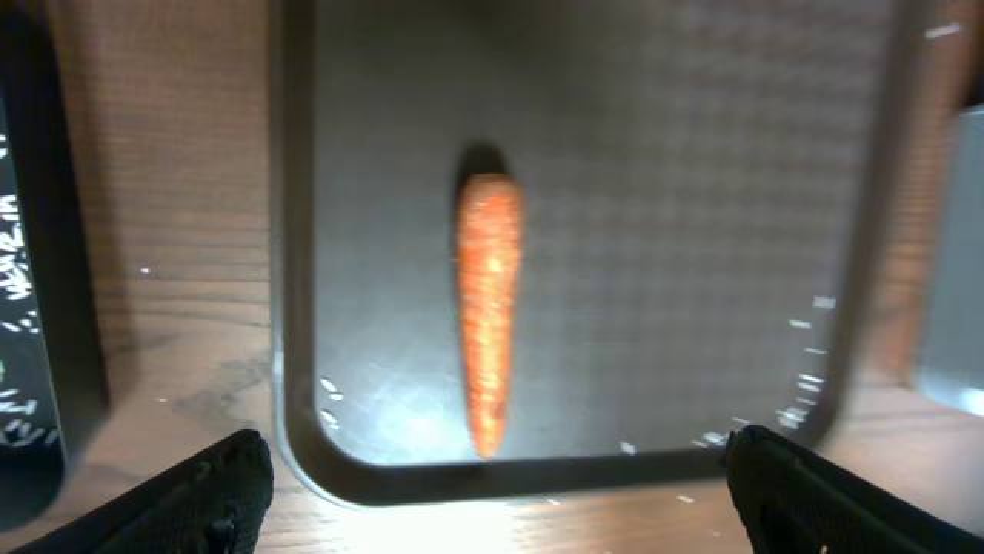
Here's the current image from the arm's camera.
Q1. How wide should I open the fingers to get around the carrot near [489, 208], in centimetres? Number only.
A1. 2.2

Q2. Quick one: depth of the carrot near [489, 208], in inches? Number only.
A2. 7.7

